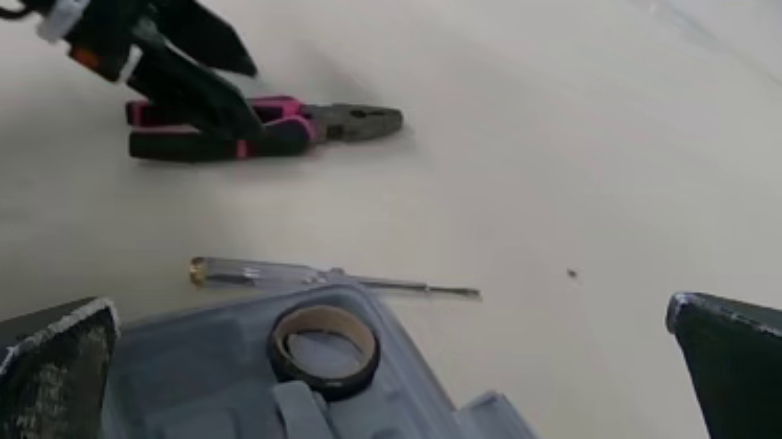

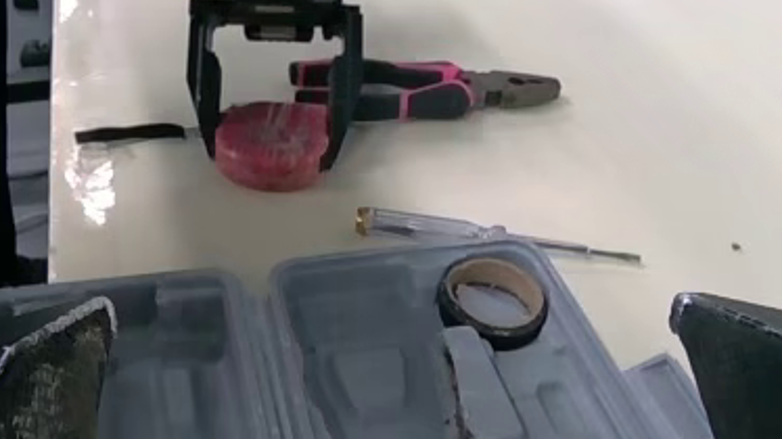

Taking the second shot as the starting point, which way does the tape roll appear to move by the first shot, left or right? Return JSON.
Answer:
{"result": "left"}
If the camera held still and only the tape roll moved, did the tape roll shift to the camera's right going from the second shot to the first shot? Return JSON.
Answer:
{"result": "no"}
